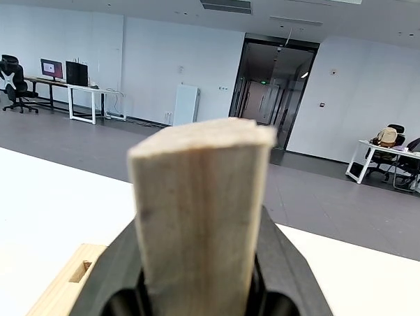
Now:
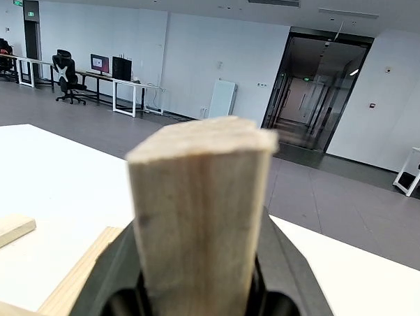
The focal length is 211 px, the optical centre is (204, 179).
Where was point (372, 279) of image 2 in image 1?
[332, 263]
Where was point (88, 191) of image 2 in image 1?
[48, 208]
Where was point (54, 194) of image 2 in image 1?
[10, 215]
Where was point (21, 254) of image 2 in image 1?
out of view
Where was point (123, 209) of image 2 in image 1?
[90, 224]
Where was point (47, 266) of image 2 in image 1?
[10, 293]
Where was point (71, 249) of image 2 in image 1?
[35, 273]
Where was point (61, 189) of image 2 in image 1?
[17, 208]
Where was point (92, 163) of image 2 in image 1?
[50, 177]
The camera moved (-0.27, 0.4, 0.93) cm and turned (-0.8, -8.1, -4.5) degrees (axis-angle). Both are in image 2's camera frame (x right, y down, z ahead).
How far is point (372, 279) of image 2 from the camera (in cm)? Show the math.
Match in image 1: (332, 263)
Lens distortion: small
With the camera's turn undone = (332, 263) rotated by (0.8, 8.1, 4.5) degrees = (368, 280)
Parallax in x = 368 − 372 = -4 px, too small to triangulate
Depth ≈ 34.7 cm
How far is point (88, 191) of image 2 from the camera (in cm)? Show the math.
Match in image 1: (48, 208)
Lens distortion: small
With the camera's turn undone = (48, 208) rotated by (0.8, 8.1, 4.5) degrees = (89, 192)
Parallax in x = 89 − 88 = 1 px, too small to triangulate
Depth ≈ 43.3 cm
